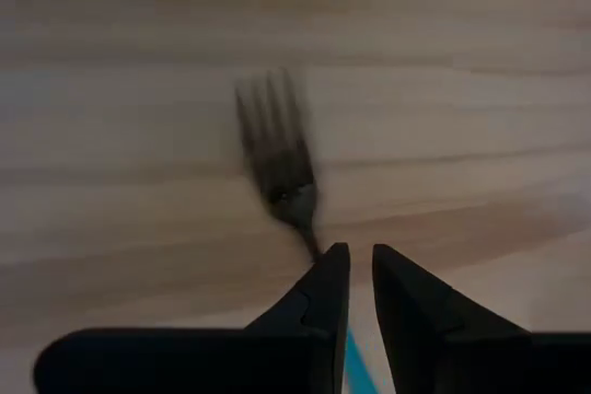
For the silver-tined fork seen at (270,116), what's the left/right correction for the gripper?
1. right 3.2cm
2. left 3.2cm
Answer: 2. left 3.2cm
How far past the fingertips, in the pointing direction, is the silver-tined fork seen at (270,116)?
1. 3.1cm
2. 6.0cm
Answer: 1. 3.1cm
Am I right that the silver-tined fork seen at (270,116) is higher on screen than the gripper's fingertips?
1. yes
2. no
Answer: 1. yes
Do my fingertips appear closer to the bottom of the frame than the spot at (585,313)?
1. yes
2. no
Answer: 2. no
